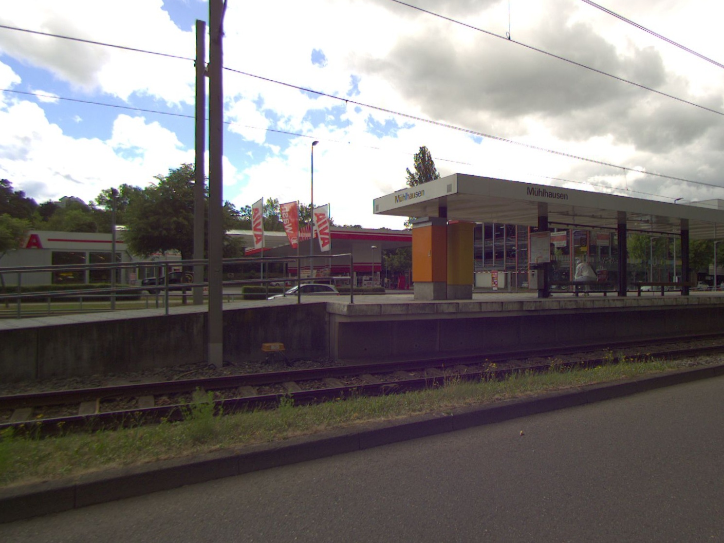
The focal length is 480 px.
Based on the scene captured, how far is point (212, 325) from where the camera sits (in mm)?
8376

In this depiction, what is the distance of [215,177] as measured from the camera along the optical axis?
27.5ft

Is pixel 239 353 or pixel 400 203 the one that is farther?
pixel 400 203

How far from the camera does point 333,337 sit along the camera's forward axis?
9476 mm

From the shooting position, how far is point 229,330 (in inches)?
352

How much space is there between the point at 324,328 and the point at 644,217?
39.6ft

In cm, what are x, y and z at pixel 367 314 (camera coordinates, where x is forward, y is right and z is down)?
(903, 12, 78)

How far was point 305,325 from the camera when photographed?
31.5 ft

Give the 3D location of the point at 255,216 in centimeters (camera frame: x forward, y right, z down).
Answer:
(3649, -786, -394)

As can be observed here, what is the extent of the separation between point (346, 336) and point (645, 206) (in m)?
9.81

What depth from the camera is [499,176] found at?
428 inches

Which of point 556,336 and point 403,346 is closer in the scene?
point 403,346

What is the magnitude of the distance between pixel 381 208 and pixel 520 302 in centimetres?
482

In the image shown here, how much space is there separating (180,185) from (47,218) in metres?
55.8

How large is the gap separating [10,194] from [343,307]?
82757 mm

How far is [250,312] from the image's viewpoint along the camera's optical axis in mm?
9137

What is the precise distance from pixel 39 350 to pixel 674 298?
1501 centimetres

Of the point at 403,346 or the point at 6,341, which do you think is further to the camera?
the point at 403,346

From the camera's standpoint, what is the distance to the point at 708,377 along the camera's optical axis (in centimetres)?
655

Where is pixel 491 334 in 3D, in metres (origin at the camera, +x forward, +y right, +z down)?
(11.09, 3.05, 1.43)

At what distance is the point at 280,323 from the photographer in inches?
370

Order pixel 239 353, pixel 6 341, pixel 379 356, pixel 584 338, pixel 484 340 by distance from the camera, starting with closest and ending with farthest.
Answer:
1. pixel 6 341
2. pixel 239 353
3. pixel 379 356
4. pixel 484 340
5. pixel 584 338

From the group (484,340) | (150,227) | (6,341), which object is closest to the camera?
(6,341)
